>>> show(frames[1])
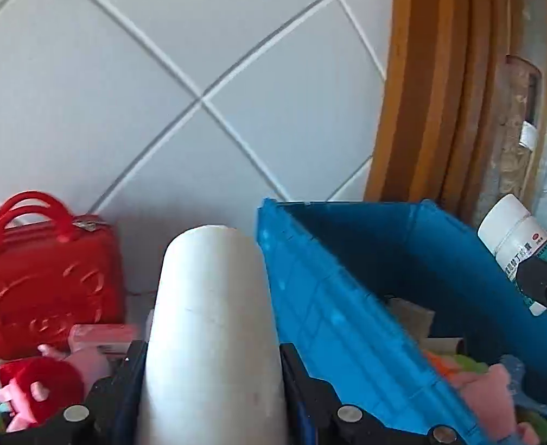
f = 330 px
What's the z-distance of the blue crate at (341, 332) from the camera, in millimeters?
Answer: 331
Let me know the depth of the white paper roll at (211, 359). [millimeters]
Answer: 82
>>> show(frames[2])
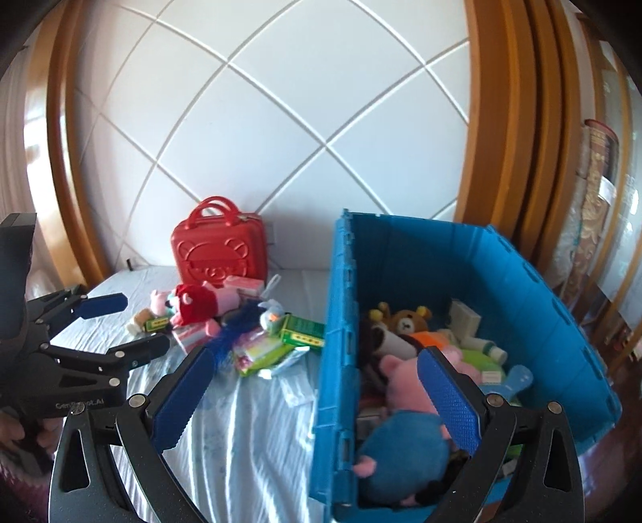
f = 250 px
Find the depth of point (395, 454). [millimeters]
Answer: 177
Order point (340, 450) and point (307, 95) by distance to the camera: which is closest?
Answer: point (340, 450)
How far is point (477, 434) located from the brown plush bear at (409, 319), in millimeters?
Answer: 517
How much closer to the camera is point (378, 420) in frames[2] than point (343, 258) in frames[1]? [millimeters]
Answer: 390
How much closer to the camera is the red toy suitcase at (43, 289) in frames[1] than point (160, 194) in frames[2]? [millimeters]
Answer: 346
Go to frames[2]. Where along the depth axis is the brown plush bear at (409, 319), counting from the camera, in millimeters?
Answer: 543
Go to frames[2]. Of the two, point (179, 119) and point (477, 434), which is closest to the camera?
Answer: point (477, 434)
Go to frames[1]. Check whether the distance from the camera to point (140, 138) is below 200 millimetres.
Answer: No
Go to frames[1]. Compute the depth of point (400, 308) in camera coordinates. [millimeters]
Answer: 651
